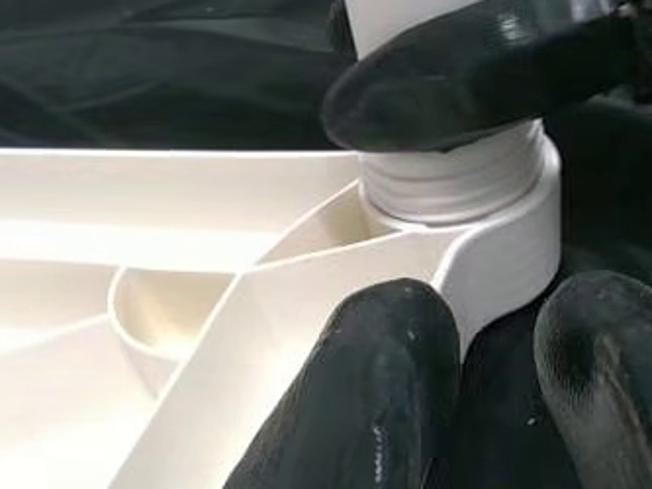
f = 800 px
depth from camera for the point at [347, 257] 18.9 centimeters
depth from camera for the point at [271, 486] 6.4 centimeters
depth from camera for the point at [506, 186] 18.5 centimeters
